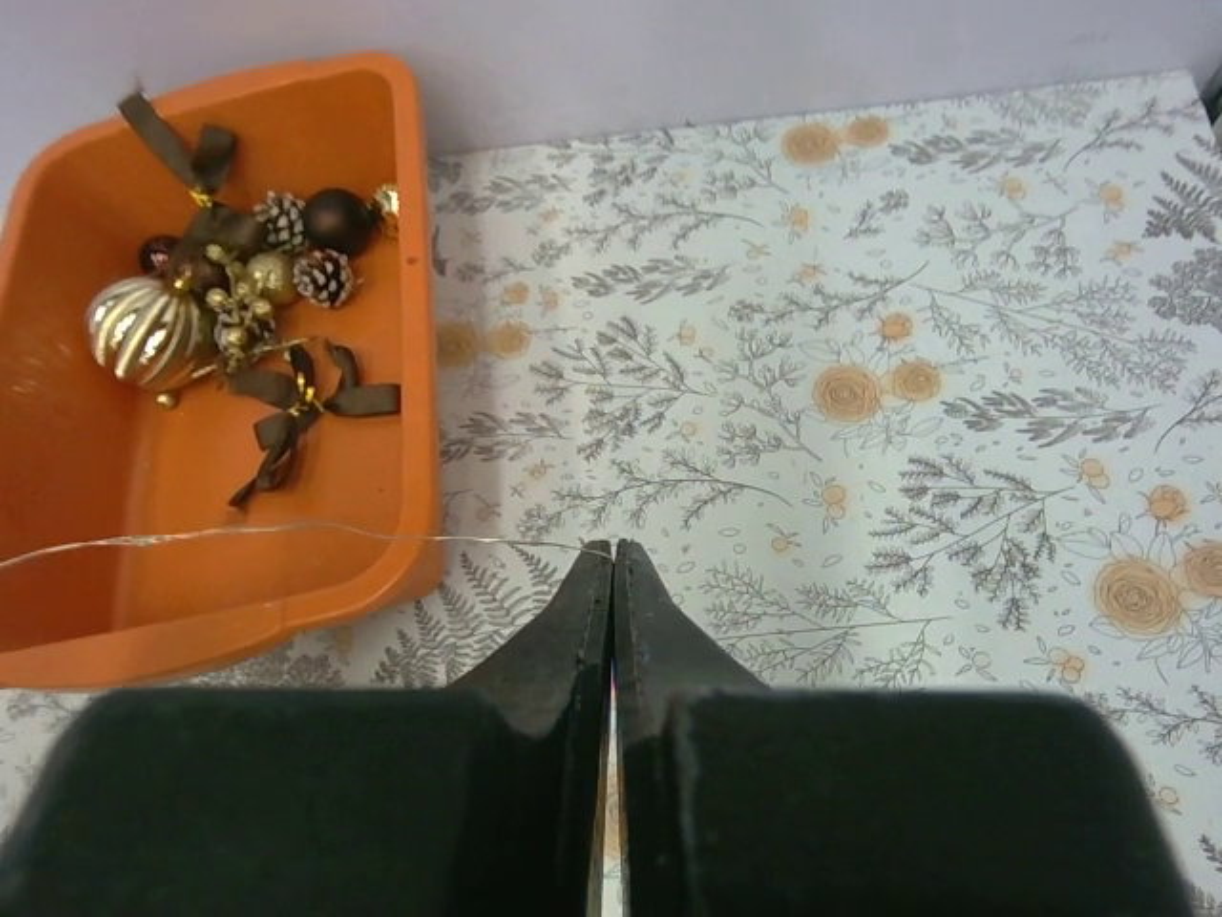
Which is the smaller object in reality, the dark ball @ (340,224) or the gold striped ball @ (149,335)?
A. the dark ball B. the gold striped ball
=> A
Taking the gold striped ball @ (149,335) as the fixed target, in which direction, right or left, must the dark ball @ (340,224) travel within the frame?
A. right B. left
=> B
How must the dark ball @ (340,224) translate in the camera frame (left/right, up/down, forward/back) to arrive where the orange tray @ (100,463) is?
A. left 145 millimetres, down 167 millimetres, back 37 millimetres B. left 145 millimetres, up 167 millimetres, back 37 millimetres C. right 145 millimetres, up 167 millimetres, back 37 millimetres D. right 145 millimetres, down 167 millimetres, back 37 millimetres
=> A
